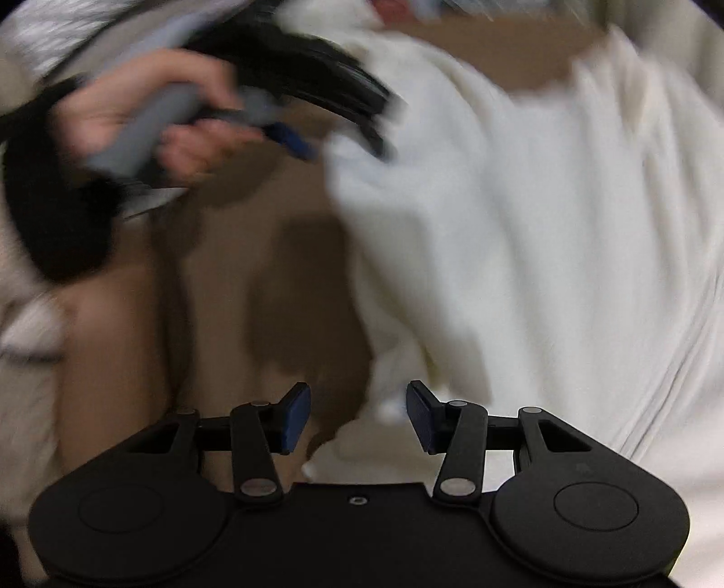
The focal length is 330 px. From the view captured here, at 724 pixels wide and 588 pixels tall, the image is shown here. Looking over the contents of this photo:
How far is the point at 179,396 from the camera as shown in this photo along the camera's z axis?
0.745ft

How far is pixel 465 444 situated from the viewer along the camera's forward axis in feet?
0.24

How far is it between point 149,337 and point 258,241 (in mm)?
123

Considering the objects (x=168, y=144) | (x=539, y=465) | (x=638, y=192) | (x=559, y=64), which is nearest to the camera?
(x=539, y=465)

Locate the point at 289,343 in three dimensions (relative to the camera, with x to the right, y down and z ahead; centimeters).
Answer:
(-4.6, 1.8, 22.4)

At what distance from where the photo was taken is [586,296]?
191mm

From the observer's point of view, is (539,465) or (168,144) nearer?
(539,465)

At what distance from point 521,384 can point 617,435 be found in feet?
0.24

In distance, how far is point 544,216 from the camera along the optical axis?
0.22 meters

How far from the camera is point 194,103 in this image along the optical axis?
0.15 metres

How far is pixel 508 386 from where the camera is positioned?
0.18 m

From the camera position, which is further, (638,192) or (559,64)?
(559,64)

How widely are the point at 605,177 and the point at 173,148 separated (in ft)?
1.10

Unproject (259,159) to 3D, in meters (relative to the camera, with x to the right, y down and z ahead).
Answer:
(-0.103, -0.164, 0.321)

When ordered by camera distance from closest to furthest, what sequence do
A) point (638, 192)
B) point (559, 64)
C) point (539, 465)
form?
point (539, 465)
point (638, 192)
point (559, 64)

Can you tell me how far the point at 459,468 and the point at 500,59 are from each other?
54.7cm

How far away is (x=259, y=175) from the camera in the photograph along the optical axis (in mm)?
308

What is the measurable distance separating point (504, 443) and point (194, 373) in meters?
0.22

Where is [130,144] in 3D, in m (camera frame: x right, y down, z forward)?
(-0.126, -0.095, 0.141)

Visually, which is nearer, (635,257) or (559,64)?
(635,257)

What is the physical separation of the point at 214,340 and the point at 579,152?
1.168 feet

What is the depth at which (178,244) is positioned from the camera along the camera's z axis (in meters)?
0.29

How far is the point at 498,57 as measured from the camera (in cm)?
37.5
